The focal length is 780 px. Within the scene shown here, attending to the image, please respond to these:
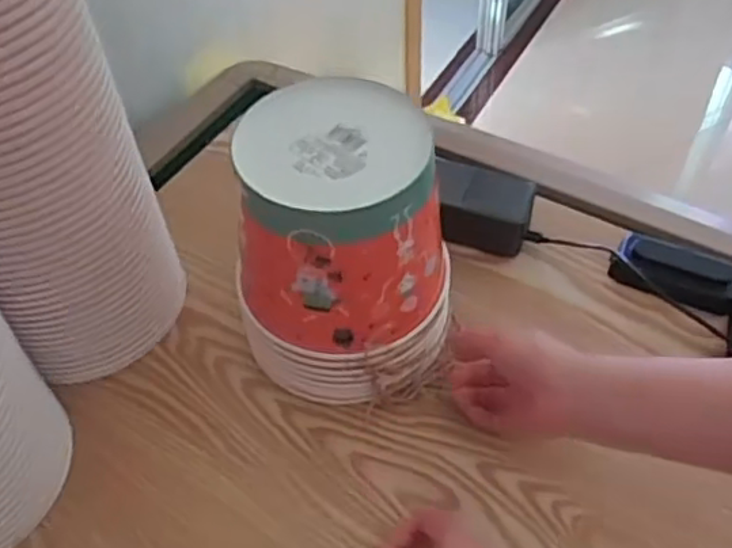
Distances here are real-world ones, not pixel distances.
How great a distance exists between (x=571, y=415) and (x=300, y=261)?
200 millimetres

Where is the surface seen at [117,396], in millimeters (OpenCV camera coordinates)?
(-192, 95, 613)

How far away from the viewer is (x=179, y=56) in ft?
6.971

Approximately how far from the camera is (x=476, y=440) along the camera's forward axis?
1.909ft

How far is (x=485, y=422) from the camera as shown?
581mm

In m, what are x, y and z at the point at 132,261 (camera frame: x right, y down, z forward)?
(-0.186, -0.010, 0.630)

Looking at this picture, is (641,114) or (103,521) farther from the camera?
(641,114)

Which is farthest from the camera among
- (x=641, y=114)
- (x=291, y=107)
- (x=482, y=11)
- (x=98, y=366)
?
(x=641, y=114)

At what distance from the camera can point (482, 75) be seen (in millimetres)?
2091

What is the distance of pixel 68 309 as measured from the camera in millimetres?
604

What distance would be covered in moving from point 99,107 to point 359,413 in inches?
11.51

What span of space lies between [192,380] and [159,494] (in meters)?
0.098

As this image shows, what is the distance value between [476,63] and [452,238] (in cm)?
153.2

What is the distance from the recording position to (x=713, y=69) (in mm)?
2367

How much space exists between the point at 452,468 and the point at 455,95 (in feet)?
5.264

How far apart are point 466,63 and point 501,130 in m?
0.210

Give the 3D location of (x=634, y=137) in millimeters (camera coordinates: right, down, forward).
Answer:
(805, -409, 2302)

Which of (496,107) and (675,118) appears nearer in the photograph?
(496,107)

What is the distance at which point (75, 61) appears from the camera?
531mm

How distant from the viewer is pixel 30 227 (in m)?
0.569

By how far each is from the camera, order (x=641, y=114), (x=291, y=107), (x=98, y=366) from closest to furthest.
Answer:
(x=291, y=107) → (x=98, y=366) → (x=641, y=114)

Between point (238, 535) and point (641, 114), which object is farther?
point (641, 114)

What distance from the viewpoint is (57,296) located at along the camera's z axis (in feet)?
1.959
